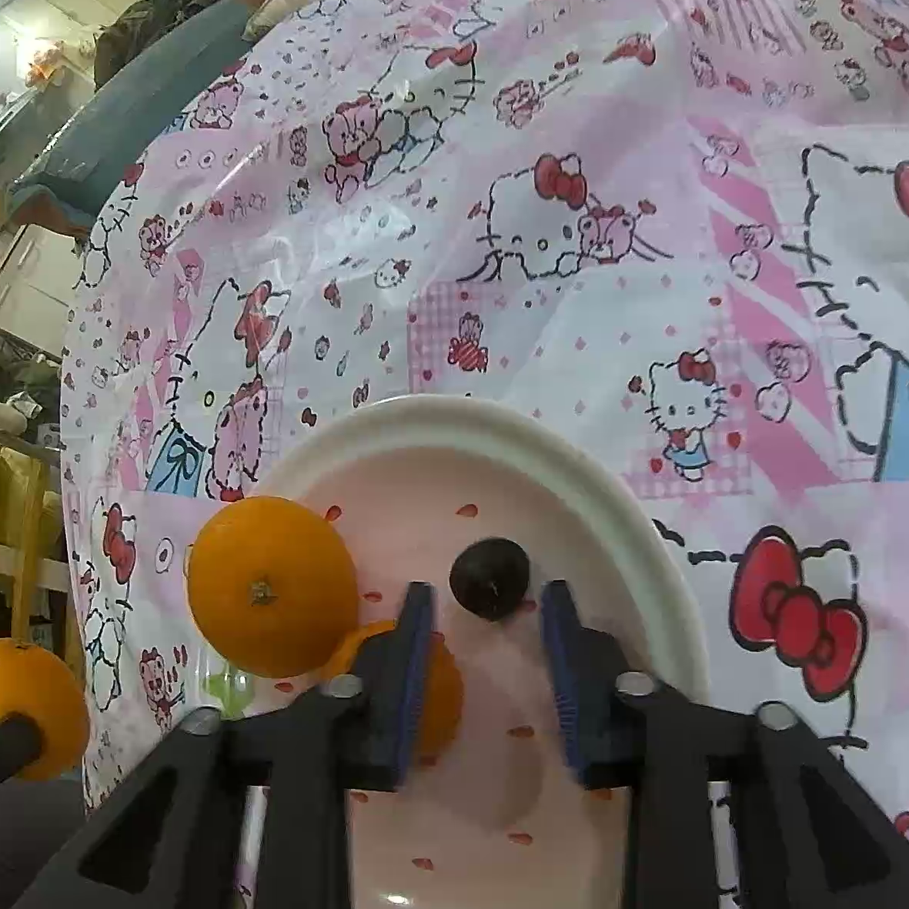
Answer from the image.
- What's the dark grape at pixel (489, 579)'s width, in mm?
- 24 mm
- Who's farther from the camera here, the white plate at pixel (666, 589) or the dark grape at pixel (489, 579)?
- the dark grape
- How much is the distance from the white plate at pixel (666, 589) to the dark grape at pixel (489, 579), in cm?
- 5.2 cm
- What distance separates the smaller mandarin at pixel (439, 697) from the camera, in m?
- 0.125 m
